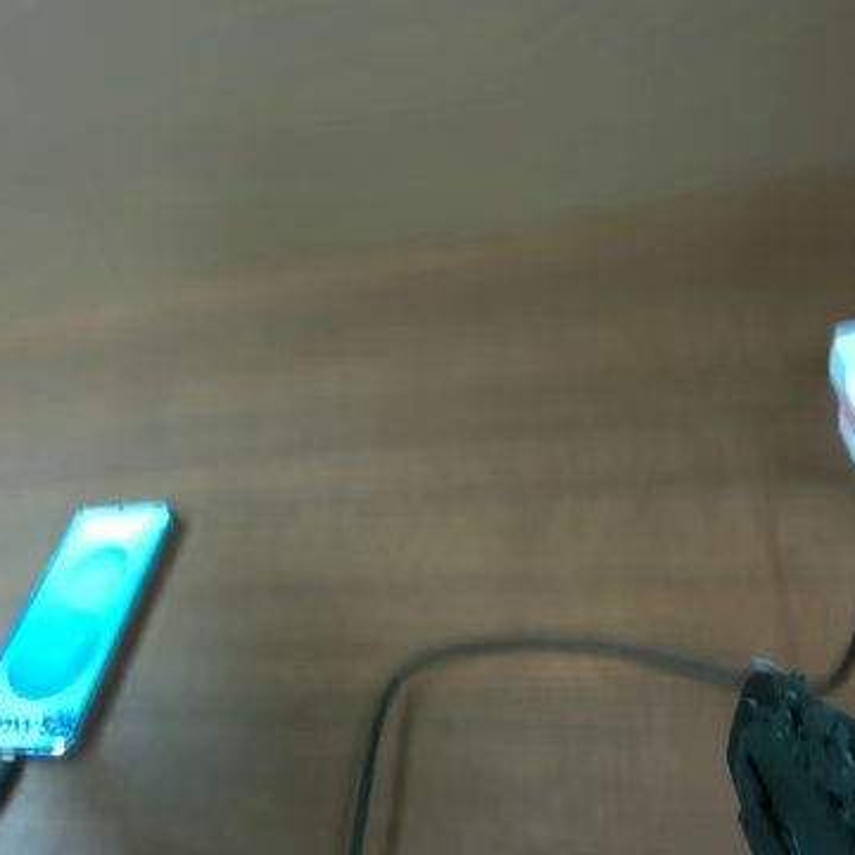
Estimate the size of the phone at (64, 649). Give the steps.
True span ≈ 14.8 cm
Endpoints: (11, 755), (140, 503)
Span in the image = √((140 - 11)² + (755 - 503)²) = 283 px
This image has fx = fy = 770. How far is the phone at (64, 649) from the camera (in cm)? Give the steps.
Depth = focal length · true span / span in the image = 770 · 14.8 / 283 = 40.3 cm
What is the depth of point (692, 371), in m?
0.424
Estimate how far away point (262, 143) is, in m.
0.580
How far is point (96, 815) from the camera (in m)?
0.319
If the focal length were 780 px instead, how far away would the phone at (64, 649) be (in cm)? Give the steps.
Depth = focal length · true span / span in the image = 780 · 14.8 / 283 = 40.8 cm
